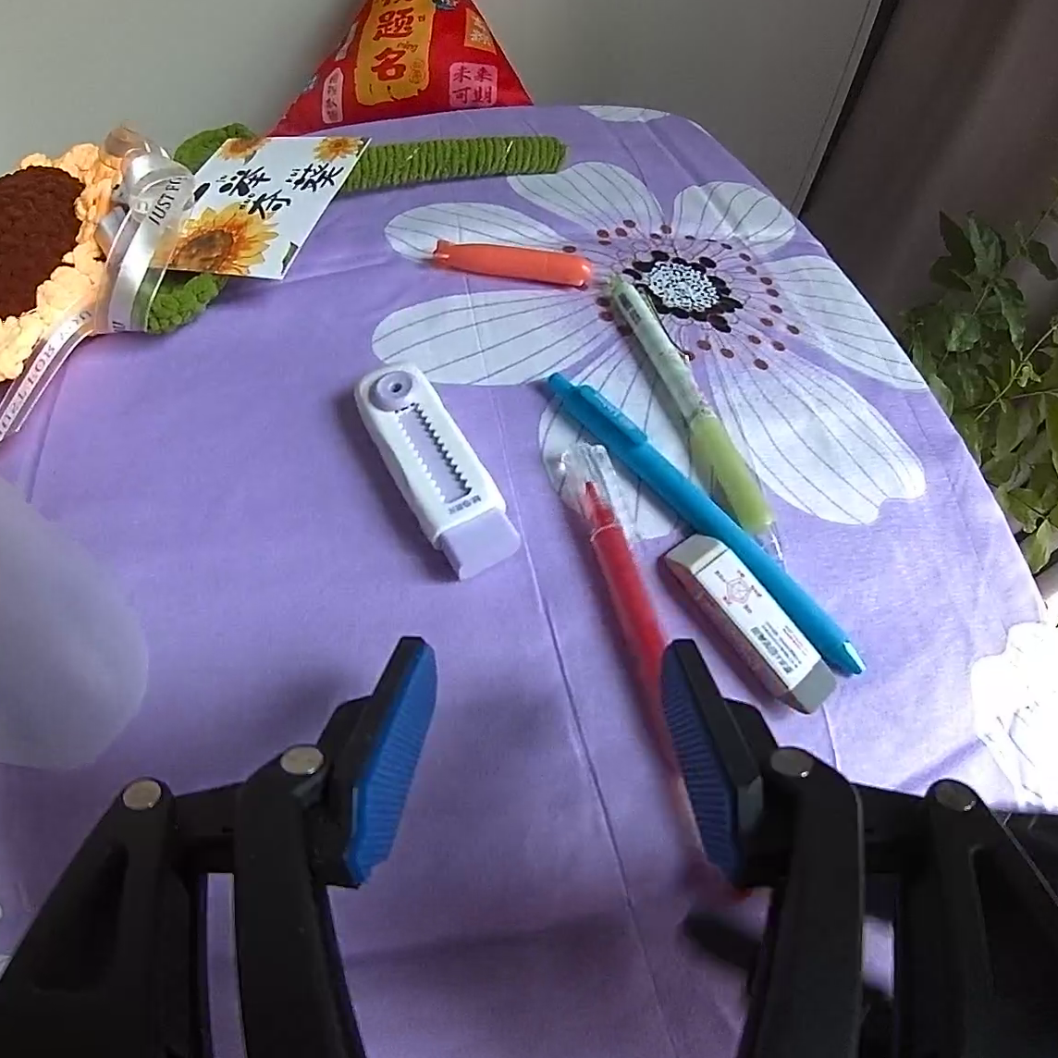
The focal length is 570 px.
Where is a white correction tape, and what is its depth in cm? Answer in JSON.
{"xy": [434, 470], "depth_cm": 16.3}
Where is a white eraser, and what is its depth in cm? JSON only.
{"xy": [749, 622], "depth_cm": 15.4}
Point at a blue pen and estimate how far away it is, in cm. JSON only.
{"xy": [701, 515], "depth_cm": 17.4}
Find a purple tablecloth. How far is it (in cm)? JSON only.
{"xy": [258, 498], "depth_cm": 16.8}
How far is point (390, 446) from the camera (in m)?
0.17
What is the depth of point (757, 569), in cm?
16.6
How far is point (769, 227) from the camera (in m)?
0.27
